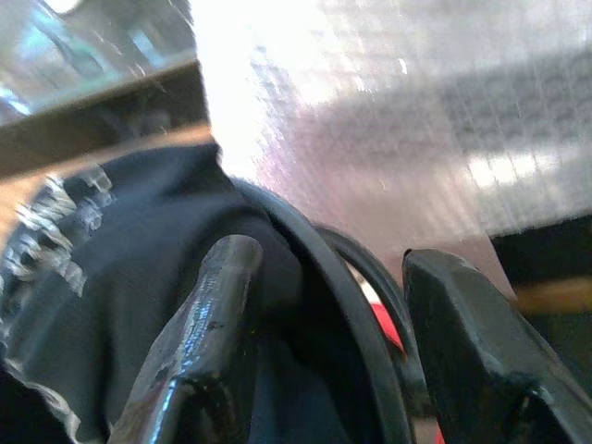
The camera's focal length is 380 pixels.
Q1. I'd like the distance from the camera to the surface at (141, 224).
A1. 122 mm

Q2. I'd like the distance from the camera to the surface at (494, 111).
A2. 163 mm

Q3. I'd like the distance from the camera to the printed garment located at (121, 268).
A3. 120 mm

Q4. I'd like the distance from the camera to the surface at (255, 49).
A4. 167 mm

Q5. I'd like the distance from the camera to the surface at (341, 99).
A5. 174 mm

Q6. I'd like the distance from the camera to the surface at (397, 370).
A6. 130 mm

